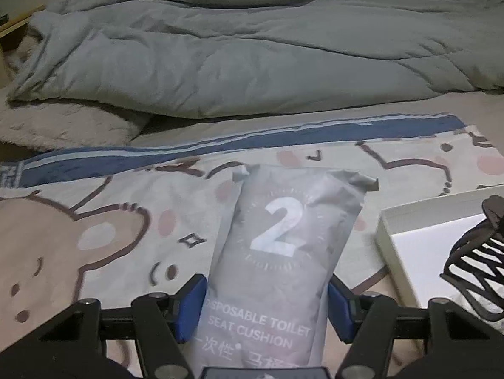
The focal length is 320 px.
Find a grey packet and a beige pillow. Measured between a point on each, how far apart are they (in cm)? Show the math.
Grey packet: at (284, 258), depth ≈ 12.5 cm
Beige pillow: at (44, 126), depth ≈ 48.5 cm
Difference in the image plane ≈ 46.1 cm
Depth difference = 48.5 − 12.5 = 36.0 cm
Straight-line distance = √(difference in the image plane² + depth difference²) = √(46.1² + 36.0²) = 58.5 cm
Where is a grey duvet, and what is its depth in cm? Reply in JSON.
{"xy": [287, 45], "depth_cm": 62.9}
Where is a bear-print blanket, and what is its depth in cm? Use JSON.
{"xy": [95, 237], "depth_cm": 42.2}
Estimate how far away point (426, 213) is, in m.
0.38
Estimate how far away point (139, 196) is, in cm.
46.6
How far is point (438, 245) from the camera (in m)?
0.38
